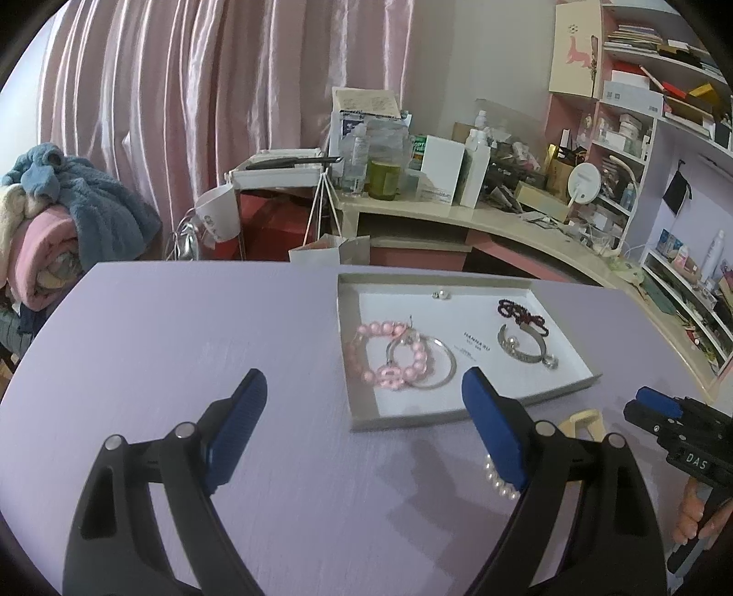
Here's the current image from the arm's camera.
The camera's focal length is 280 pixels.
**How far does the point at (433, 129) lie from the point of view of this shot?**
92.3 cm.

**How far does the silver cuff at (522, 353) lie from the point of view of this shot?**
28.4 cm.

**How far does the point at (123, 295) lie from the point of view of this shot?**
29.1 cm.

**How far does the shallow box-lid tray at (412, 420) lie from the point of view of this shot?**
20.4 cm.

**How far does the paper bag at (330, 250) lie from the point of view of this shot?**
60.5 cm.

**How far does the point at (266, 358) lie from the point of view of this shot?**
25.7 cm.

